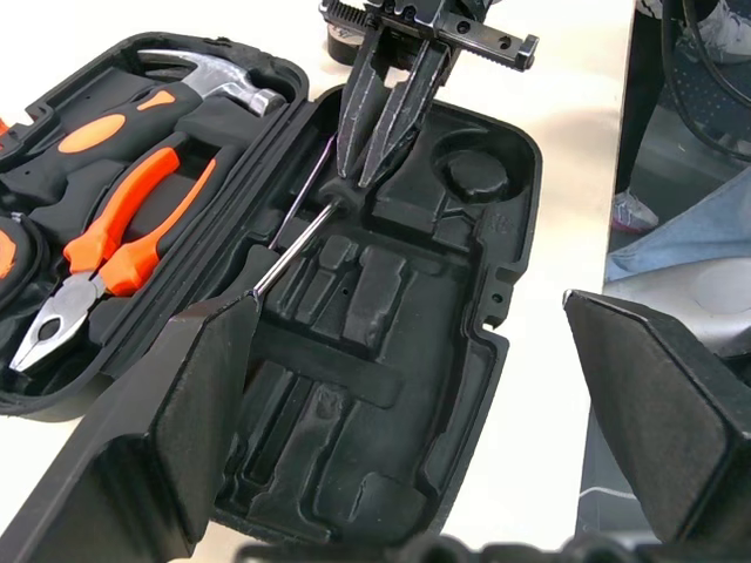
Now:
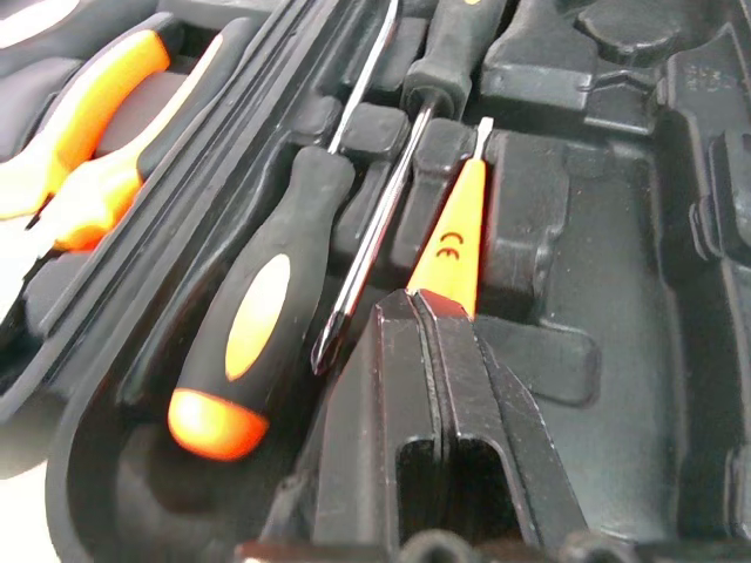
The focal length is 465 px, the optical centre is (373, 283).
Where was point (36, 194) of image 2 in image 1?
[96, 258]
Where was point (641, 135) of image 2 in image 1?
[464, 252]
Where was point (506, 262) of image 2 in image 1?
[354, 326]
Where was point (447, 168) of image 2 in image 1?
[335, 266]
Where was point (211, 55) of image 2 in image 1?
[208, 174]
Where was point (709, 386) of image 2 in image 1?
[448, 404]
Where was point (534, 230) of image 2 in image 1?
[371, 311]
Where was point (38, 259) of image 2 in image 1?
[96, 299]
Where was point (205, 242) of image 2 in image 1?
[192, 298]
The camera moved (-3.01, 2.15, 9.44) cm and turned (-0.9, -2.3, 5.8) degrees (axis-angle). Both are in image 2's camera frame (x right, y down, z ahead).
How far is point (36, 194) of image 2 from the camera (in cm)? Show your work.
In image 1: (96, 258)
Lens distortion: small
Corrected for the turn = (96, 258) rotated by (0.9, 2.3, -5.8) degrees = (119, 278)
Parallax in y = 278 - 194 = 84 px
Pixels from centre = 278 - 283 = -5 px
Depth = (focal length * move down - pixels from centre * move ahead) / parallax = (465 * 2.15 - (-5) * 9.44) / 84 = (999.75 - (-47.2)) / 84 = 1046.95 / 84 = 12.5 cm
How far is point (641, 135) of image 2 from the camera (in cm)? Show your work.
In image 1: (464, 252)
Lens distortion: small
Corrected for the turn = (464, 252) rotated by (0.9, 2.3, -5.8) degrees = (480, 234)
Parallax in x = 480 - 641 = -161 px
Pixels from centre = 480 - 373 = 107 px
Depth = (focal length * move right - pixels from centre * move ahead) / parallax = (465 * (-3.01) - 107 * 9.44) / (-161) = (-1399.65 - 1010.08) / (-161) = -2409.73 / (-161) = 15.0 cm
